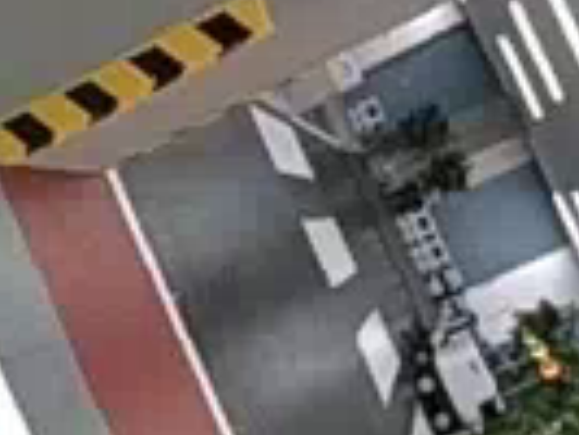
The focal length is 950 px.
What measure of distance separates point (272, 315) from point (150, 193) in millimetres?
1310

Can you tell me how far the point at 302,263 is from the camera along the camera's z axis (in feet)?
21.251

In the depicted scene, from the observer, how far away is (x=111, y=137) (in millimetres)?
2769

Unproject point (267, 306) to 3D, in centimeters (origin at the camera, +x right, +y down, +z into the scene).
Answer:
(-11.8, 45.6, 481.7)

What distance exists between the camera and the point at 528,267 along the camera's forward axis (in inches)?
543.50

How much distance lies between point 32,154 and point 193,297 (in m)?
1.328

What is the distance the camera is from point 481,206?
13.938 meters

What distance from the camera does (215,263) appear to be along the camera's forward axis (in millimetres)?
4244

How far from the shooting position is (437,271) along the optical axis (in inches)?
549.53

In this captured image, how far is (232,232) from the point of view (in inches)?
190.52

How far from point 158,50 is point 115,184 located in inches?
44.77

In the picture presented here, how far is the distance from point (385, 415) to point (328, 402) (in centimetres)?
163.4

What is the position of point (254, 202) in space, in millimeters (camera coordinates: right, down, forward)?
(-222, -91, 5816)

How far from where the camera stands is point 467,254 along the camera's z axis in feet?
45.747

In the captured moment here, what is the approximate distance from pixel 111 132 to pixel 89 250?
0.416m

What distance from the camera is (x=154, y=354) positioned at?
3061 millimetres

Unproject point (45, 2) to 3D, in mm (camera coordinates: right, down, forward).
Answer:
(-619, -544, 2374)

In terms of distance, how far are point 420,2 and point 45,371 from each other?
1.487m
